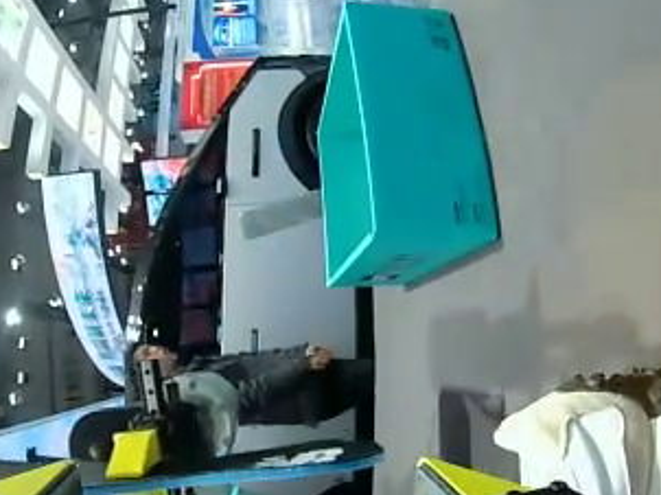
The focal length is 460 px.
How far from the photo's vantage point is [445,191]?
1.544 ft

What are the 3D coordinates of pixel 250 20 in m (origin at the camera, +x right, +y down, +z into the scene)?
(-1.129, -3.669, 6.770)

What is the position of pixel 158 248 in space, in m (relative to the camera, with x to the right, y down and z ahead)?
(-1.028, -0.007, 2.666)

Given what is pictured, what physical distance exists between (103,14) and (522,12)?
8634 millimetres

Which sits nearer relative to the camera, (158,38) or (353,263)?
(353,263)

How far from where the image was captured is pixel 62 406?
20.697 feet

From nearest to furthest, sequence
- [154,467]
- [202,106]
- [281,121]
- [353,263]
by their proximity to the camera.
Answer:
[154,467] → [353,263] → [281,121] → [202,106]

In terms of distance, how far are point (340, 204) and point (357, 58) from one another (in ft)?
1.211

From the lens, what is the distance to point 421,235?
462mm

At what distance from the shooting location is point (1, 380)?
17.340ft

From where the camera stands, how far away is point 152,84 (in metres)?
7.416

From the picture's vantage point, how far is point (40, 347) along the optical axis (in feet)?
20.054

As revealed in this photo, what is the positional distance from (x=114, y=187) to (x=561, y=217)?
7.620 m

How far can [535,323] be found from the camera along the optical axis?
0.399 m

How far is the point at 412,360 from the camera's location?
774 millimetres

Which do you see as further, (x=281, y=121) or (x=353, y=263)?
(x=281, y=121)

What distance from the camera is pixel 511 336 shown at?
0.444m

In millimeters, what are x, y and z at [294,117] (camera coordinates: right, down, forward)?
(-216, -856, 2964)

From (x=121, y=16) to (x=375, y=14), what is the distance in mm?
8464

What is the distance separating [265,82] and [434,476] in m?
3.205

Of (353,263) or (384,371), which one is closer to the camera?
(353,263)

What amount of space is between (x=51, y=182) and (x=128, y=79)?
2.374 m

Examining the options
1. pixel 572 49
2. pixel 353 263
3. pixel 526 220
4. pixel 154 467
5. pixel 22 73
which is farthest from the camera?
pixel 22 73
